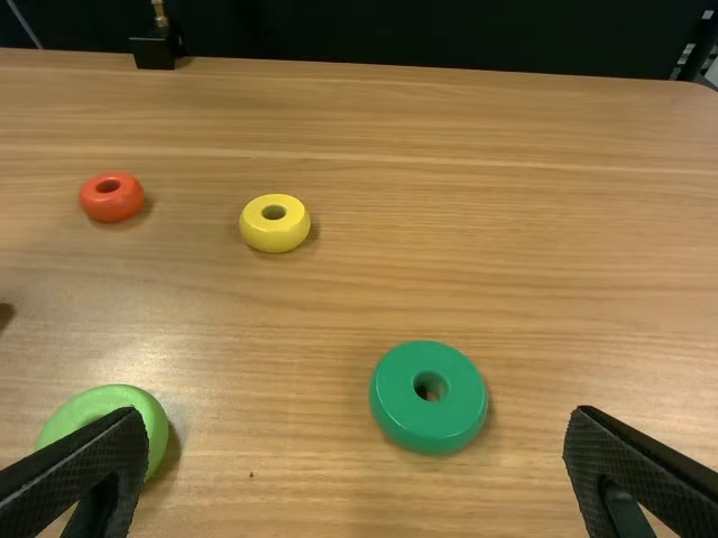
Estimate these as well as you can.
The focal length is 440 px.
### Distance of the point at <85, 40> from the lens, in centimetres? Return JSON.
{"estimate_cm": 56.8}

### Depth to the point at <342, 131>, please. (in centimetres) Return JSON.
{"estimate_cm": 42.6}

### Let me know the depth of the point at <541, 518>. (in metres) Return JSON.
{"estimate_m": 0.188}

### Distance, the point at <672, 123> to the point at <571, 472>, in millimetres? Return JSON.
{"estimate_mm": 521}

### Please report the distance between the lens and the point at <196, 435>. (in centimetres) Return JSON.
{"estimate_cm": 20.9}

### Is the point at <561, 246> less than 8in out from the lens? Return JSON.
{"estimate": false}

